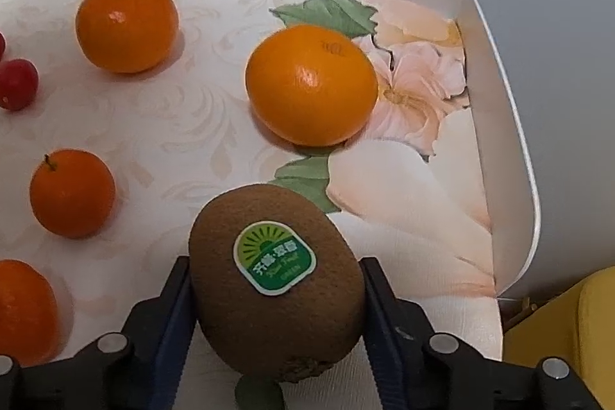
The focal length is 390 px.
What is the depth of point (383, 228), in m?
0.150
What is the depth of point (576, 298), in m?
0.446
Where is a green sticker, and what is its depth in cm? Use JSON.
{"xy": [274, 259], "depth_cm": 9.7}
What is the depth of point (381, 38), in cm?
23.2
